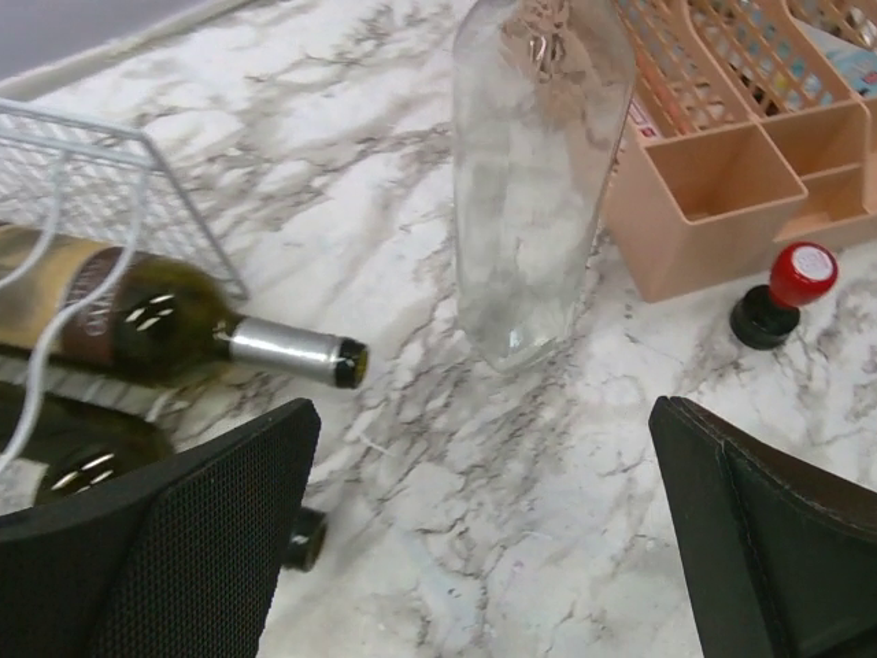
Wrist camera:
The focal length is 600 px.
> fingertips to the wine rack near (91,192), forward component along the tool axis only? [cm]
27.3 cm
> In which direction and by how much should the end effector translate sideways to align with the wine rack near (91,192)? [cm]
29.6 cm to the left
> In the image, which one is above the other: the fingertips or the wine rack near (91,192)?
the wine rack near (91,192)
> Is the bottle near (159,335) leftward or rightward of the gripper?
left
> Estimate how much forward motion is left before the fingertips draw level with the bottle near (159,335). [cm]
11.8 cm
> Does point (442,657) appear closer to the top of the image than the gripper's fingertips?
no
